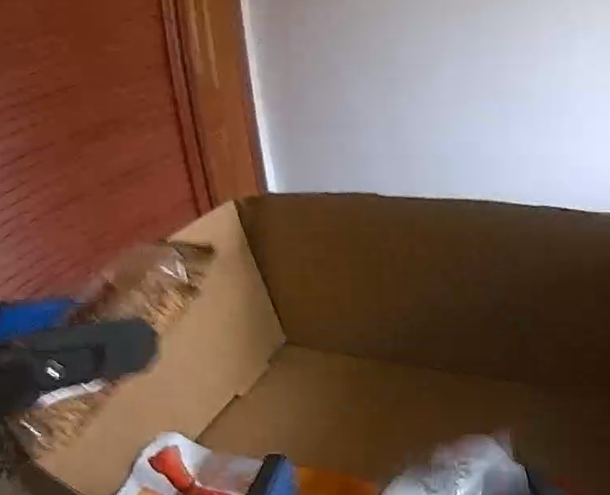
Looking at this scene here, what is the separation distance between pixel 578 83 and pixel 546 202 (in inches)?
19.40

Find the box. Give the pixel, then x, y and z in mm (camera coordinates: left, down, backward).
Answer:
[497, 282], at (-113, 19, -278)

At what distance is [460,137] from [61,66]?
4.835 feet

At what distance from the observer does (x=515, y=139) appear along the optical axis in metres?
1.742

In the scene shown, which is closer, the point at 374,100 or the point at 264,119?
the point at 374,100

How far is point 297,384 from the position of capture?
0.344 meters

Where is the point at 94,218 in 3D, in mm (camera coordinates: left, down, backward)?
(454, -78, -1000)

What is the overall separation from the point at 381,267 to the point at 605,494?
195mm

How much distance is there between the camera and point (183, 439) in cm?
28.1

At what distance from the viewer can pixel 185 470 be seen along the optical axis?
260mm

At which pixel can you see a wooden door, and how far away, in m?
(14, 73), 0.795 m

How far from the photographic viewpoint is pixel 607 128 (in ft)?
5.028

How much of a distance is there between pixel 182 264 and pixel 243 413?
0.621ft

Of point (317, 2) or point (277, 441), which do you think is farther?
point (317, 2)

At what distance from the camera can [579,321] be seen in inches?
10.07

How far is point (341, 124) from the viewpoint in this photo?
2119 mm

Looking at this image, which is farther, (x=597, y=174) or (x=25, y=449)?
(x=597, y=174)

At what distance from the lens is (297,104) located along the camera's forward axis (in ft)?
7.162

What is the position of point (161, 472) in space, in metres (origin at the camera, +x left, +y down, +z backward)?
(0.088, 0.124, -0.258)
